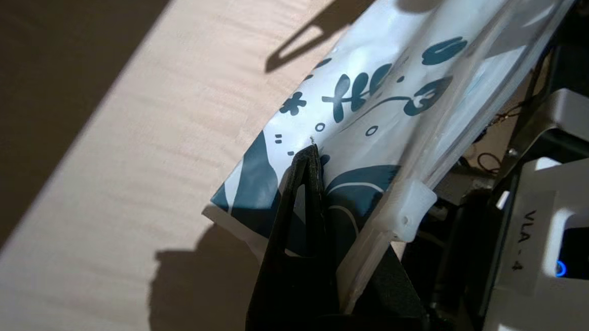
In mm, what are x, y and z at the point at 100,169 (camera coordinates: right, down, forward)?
(-107, 2, 179)

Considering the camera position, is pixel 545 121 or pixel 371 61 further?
pixel 545 121

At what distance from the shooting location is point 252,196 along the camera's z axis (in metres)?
0.130

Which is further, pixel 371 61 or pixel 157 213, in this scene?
pixel 157 213

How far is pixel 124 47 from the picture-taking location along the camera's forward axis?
0.645 feet

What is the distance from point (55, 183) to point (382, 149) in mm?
173

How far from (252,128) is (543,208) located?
28.8cm

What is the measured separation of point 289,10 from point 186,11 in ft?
0.221

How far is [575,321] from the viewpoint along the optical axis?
237mm

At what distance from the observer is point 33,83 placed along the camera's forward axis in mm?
183

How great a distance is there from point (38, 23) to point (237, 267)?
18.4cm

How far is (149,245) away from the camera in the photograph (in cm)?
17.5

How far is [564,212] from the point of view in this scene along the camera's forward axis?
28.9 centimetres

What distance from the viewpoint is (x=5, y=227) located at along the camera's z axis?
0.541ft

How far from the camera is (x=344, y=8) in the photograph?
0.230 metres

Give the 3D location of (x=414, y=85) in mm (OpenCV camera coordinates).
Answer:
(37, -25, 103)

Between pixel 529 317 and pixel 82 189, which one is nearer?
pixel 82 189

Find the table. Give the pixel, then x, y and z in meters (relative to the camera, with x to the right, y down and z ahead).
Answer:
[133, 148], at (-0.091, -0.009, 0.185)

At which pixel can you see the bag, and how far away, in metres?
(371, 113), 0.115 metres
